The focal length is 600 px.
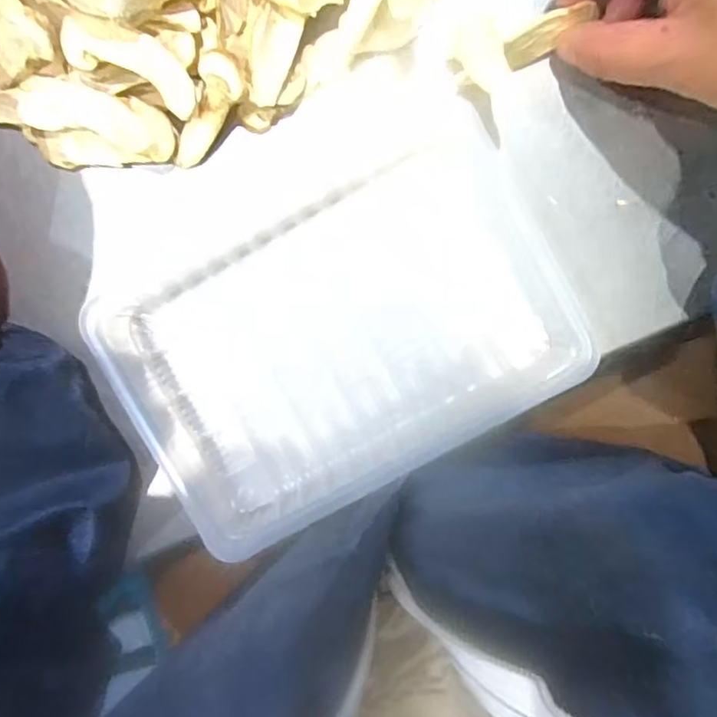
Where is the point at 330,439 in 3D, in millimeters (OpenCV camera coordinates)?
(-15, 41, 308)

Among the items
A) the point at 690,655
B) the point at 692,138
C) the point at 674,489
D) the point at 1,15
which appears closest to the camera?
the point at 690,655

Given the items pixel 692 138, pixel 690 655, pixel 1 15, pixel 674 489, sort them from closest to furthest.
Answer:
pixel 690 655 < pixel 674 489 < pixel 1 15 < pixel 692 138

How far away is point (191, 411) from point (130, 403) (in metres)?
0.032

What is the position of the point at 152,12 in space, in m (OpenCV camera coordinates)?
(-0.091, -0.153, 0.254)

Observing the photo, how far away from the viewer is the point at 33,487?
0.262 m

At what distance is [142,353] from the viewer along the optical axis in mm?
301

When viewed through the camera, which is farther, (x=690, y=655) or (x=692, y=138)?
(x=692, y=138)

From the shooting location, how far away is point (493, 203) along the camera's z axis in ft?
0.978

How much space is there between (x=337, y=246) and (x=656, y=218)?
15.4 cm

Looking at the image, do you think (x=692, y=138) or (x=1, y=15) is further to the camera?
(x=692, y=138)

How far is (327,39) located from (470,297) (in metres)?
0.141

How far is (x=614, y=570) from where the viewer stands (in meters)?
0.194

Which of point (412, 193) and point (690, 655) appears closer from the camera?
point (690, 655)

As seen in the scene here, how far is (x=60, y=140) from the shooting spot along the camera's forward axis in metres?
0.284

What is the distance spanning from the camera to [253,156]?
298 mm

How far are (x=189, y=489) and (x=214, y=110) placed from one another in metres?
0.184

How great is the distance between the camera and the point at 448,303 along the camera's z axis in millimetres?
303

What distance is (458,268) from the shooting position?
0.302 m

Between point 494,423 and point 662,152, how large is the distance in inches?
5.93

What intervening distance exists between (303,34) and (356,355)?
154mm

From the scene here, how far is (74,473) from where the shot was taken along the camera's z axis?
0.275 meters

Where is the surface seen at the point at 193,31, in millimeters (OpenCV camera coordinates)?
(-77, -153, 269)
